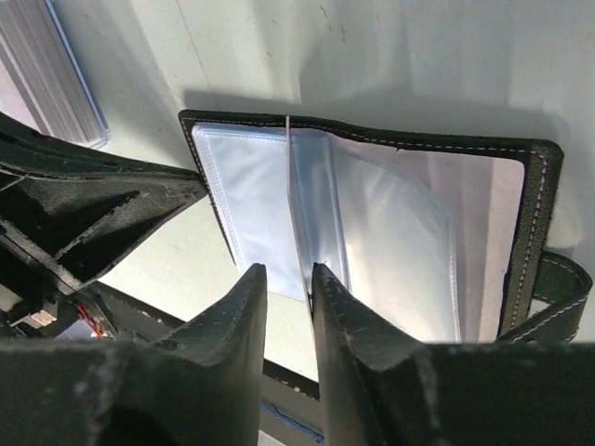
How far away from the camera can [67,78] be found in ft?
0.744

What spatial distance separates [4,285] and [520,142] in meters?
0.204

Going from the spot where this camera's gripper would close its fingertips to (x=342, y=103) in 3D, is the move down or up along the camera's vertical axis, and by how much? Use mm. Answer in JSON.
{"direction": "up", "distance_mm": 61}

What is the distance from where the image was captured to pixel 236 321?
0.089 m

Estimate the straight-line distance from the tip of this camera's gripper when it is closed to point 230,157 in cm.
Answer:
6.3

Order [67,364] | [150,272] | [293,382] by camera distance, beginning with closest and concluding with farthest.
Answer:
[67,364]
[293,382]
[150,272]

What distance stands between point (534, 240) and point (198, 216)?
18.3 cm

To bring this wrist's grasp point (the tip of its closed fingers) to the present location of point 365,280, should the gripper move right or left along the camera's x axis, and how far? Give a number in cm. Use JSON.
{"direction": "right", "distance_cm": 3.4}

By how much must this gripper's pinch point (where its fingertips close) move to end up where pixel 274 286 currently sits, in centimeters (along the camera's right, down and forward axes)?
(-1.0, 1.8, 7.6)

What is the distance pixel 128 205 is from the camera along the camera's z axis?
0.657ft

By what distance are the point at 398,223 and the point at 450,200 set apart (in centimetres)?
2.2

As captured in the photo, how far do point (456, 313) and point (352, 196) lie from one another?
0.067 meters

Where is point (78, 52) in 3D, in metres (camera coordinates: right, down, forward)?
(-0.124, -0.096, 0.222)

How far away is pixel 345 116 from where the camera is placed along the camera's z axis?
148 mm

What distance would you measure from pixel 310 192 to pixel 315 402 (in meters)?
0.204

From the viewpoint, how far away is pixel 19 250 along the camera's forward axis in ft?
0.567

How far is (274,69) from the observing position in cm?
15.3

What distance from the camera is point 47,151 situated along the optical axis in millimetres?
178

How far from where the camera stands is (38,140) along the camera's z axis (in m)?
0.181

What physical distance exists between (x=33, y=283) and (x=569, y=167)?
8.58 inches

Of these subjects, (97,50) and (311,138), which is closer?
(311,138)

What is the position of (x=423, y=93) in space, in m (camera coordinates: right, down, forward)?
(0.040, -0.041, 0.126)

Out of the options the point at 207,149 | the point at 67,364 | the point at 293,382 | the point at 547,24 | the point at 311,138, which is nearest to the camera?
the point at 67,364

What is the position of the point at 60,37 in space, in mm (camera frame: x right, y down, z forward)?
(-131, -103, 217)

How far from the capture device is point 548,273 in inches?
5.35

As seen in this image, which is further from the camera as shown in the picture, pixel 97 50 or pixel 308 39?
pixel 97 50

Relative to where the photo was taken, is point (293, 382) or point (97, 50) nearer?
point (97, 50)
